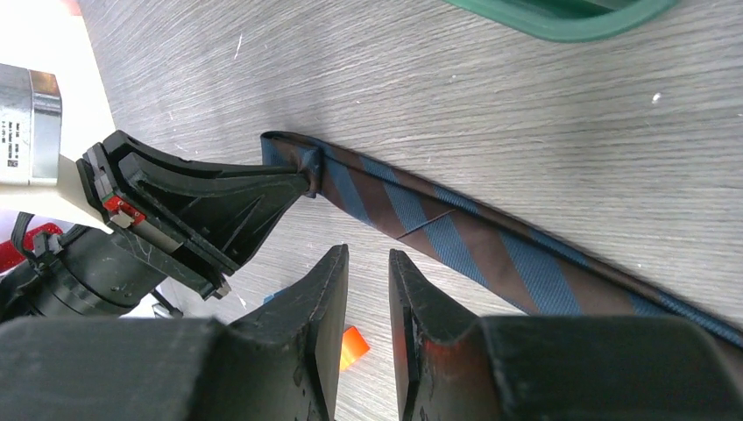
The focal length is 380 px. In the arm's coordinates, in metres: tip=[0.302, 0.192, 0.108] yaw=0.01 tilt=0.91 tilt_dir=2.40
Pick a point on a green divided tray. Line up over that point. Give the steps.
Green divided tray: at (561, 21)
Going straight down, the gripper lands at: (479, 205)
Error right in the image ~ 0.058 m
Error up in the image ~ 0.079 m
Image right, in the arm's axes = (cos(yaw), sin(yaw)) = (cos(0.01), sin(0.01)) = (1.000, 0.010)
Image up, in the arm's axes = (-sin(yaw), cos(yaw)) = (-0.010, 1.000)
Move = error right * image right + error up * image up = 0.058 * (1.000, 0.010) + 0.079 * (-0.010, 1.000) = (0.057, 0.080) m
Goal = tip + move = (0.302, 0.192) + (0.057, 0.080) = (0.359, 0.272) m
Distance to move = sqrt(0.057**2 + 0.080**2) = 0.098 m
Lined up already (within 0.02 m)? 0.098 >= 0.02, so no
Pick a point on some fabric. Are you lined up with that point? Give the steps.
Fabric: at (553, 281)
Going straight down, the gripper lands at: (479, 205)
Error right in the image ~ 0.046 m
Error up in the image ~ -0.028 m
Image right, in the arm's axes = (cos(yaw), sin(yaw)) = (cos(0.01), sin(0.01)) = (1.000, 0.010)
Image up, in the arm's axes = (-sin(yaw), cos(yaw)) = (-0.010, 1.000)
Move = error right * image right + error up * image up = 0.046 * (1.000, 0.010) + (-0.028) * (-0.010, 1.000) = (0.046, -0.028) m
Goal = tip + move = (0.302, 0.192) + (0.046, -0.028) = (0.348, 0.164) m
Distance to move = sqrt(0.046**2 + (-0.028)**2) = 0.054 m
Lined up (within 0.02 m)? 0.054 >= 0.02, so no
